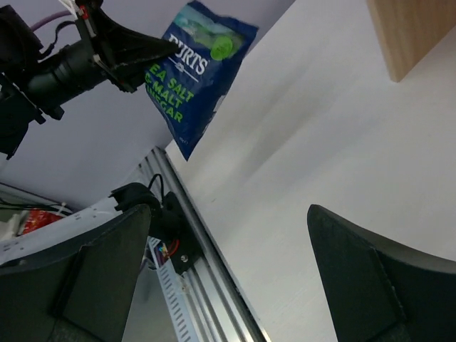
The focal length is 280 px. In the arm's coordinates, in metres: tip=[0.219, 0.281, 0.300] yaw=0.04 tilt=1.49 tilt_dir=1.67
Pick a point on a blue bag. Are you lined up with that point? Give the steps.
Blue bag: pixel (189, 83)
Going straight down, the gripper lands at: (362, 295)
Offset right in the picture ≈ -0.095 m
Offset up in the picture ≈ 0.225 m
Picture right, in the arm's axes = (cos(yaw), sin(yaw)) = (cos(0.04), sin(0.04)) = (0.999, 0.040)
Picture up, in the arm's axes = (-sin(yaw), cos(yaw)) = (-0.040, 0.999)
Move = offset right × picture right + offset up × picture up = -0.095 × (0.999, 0.040) + 0.225 × (-0.040, 0.999) = (-0.104, 0.221) m
Target = tip + move = (0.219, 0.281) + (-0.104, 0.221) = (0.115, 0.502) m
Length of the move = √((-0.104)² + 0.221²) = 0.244 m
Lined up (within 0.02 m)? 0.244 ≥ 0.02, so no
